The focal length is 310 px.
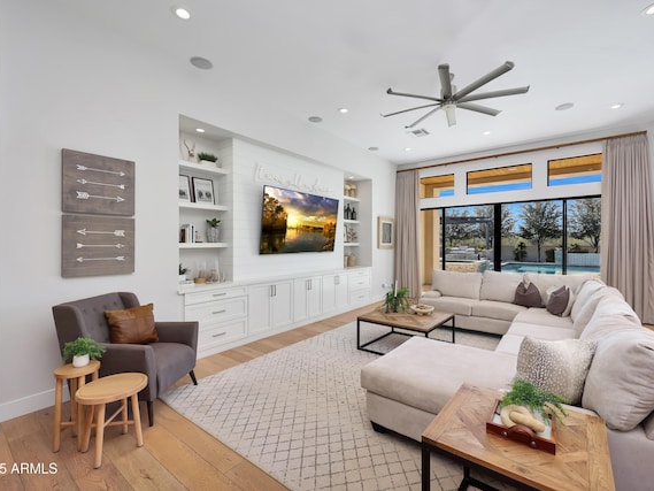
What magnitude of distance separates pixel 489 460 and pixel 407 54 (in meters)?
3.42

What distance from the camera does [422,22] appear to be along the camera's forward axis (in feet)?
8.84

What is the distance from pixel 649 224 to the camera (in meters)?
4.66

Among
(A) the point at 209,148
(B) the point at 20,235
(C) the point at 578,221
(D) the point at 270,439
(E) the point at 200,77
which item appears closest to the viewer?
(D) the point at 270,439

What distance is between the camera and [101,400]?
1.90 metres

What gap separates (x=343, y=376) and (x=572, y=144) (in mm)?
5683

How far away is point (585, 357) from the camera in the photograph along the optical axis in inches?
61.8

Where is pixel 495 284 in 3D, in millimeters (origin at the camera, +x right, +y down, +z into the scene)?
(2676, 617, 4772)

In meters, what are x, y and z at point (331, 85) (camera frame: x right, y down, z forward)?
(0.07, -1.96, 3.82)

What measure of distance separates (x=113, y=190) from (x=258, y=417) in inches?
94.5

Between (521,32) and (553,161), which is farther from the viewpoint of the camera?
(553,161)

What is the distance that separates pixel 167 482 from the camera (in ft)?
5.90

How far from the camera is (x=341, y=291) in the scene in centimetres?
590

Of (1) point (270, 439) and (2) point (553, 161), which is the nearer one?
(1) point (270, 439)

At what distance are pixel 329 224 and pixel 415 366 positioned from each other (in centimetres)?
380

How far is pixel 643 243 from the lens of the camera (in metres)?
4.70

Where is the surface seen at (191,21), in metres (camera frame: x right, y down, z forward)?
(-1.18, -1.96, 2.78)

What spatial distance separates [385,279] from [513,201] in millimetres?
3142

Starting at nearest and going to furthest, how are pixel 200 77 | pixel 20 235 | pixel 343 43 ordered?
pixel 20 235, pixel 343 43, pixel 200 77

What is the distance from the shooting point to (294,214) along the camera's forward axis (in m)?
5.03

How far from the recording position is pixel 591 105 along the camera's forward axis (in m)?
4.18

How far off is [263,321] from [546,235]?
546 centimetres

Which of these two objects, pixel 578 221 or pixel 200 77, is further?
pixel 578 221
